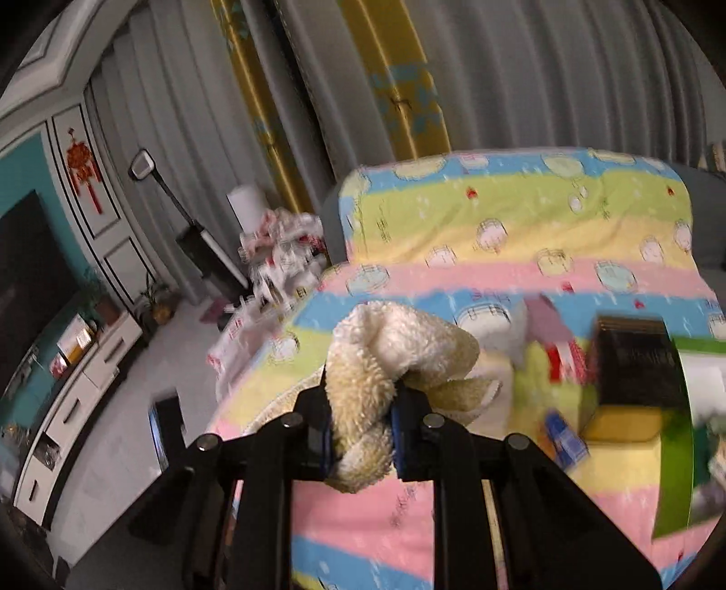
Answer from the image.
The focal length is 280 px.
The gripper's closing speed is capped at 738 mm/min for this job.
**Question:** what is distance between the striped pastel cartoon-print bedsheet near [521, 218] and the point at [177, 426]
No need to be exact.
**Answer:** It's about 69 centimetres.

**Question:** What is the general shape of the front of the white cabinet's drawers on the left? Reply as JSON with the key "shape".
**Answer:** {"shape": "rectangular"}

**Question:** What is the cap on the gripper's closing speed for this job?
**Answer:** The gripper's closing speed is capped at 738 mm/min.

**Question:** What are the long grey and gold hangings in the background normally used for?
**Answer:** Covering a window

**Question:** Looking at this photo, what's the depth of the striped pastel cartoon-print bedsheet near [521, 218]? No need to be exact.
**Answer:** The depth is 54 centimetres.

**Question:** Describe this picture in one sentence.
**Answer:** A black gripper holds a crumpled cream-colored cloth in front of a surface draped with a striped cartoon-print sheet, with grey and gold curtains behind it and a white cabinet on the left.

